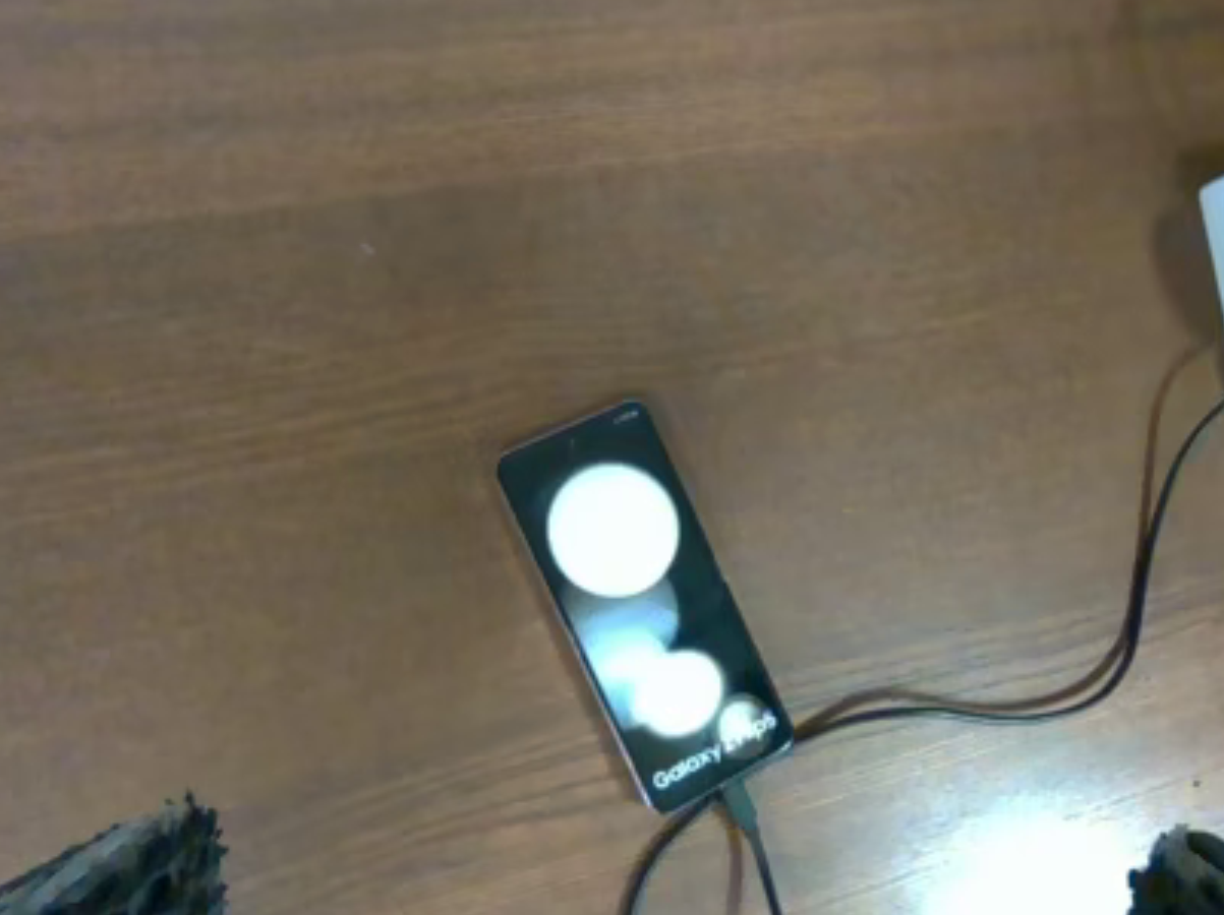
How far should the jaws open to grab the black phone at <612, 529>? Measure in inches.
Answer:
approximately 2.7 inches
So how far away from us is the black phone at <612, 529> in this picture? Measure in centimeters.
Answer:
approximately 41.5 centimeters
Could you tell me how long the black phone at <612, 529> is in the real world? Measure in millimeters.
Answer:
approximately 164 millimeters
